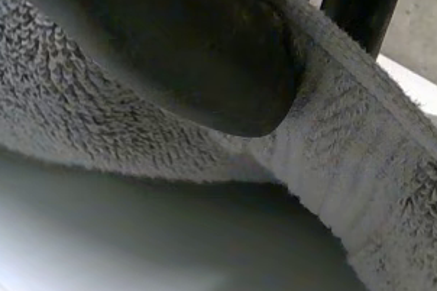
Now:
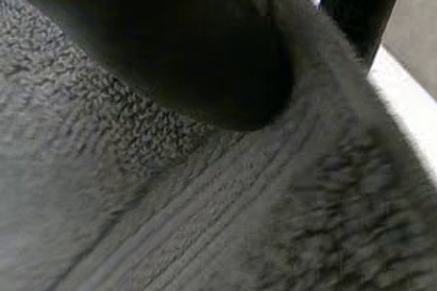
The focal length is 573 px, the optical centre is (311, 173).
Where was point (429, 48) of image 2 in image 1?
[409, 30]
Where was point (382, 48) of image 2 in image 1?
hidden
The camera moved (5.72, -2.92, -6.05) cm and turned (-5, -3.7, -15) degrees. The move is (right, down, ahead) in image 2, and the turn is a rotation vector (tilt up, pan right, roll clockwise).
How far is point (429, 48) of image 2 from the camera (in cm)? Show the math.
Match in image 1: (409, 30)
Lens distortion: small
With the camera's turn undone = (409, 30) rotated by (5, 3.7, 15) degrees = (492, 10)
Shift in x = 492 - 429 = 63 px
Pixels from centre = 492 - 311 = 181 px
Depth = (focal length * move right - pixels from centre * move ahead) / shift = (573 * 5.72 - 181 * (-6.05)) / 63 = (3277.56 - (-1095.05)) / 63 = 4372.61 / 63 = 69.4 cm
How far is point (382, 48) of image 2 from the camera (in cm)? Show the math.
Match in image 1: hidden, so can't triangulate
Depth ~ 71.1 cm
